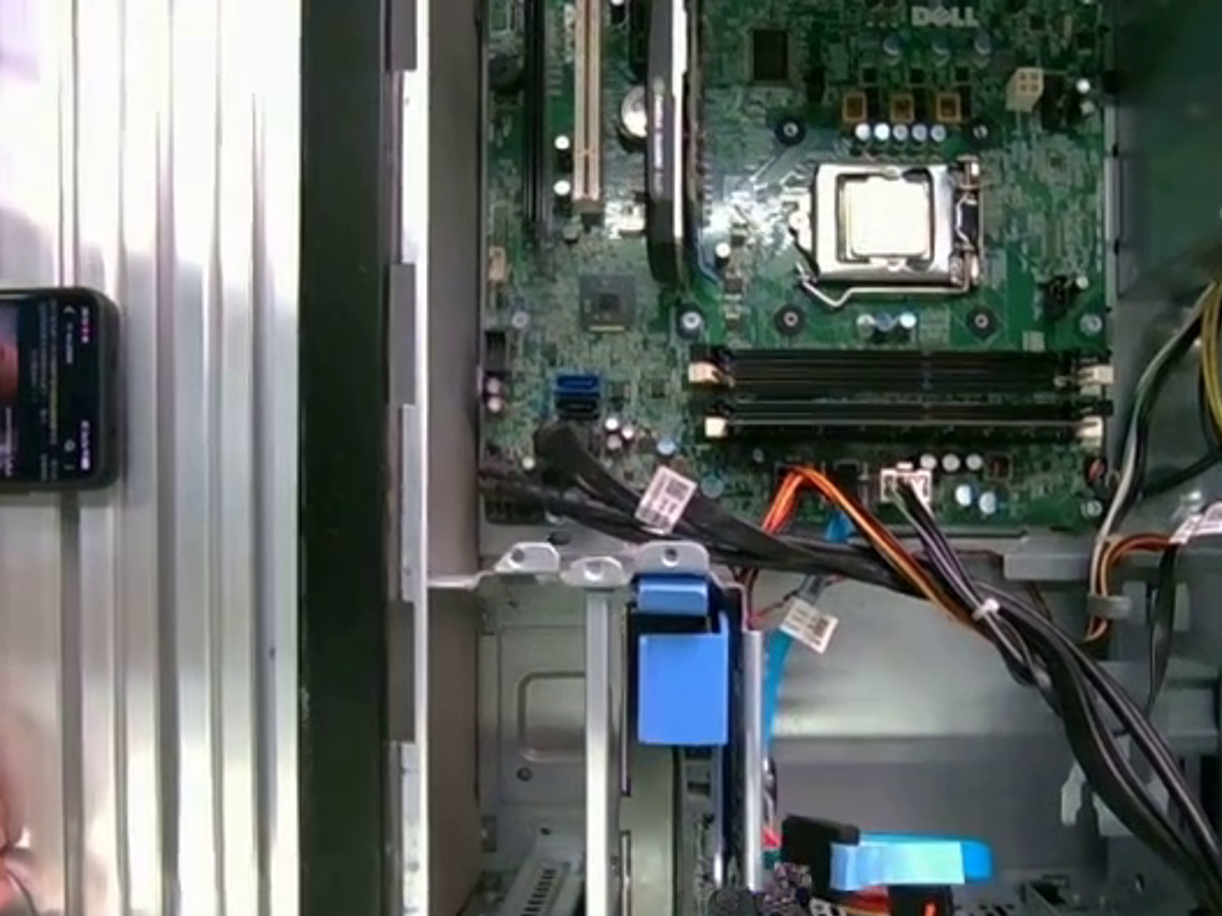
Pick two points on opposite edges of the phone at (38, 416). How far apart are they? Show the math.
Real size: about 7.9 cm
Opposite edges: (38, 291), (38, 490)
Apparent size = 490 - 291 = 199 px
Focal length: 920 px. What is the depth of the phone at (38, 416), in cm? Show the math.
Depth = focal length * real size / apparent size = 920 * 7.9 / 199 = 36.5 cm
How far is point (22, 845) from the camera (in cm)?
37.3
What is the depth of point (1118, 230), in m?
0.37
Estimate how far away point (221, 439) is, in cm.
37.4
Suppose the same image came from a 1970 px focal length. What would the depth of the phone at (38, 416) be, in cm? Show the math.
Depth = focal length * real size / apparent size = 1970 * 7.9 / 199 = 78.2 cm
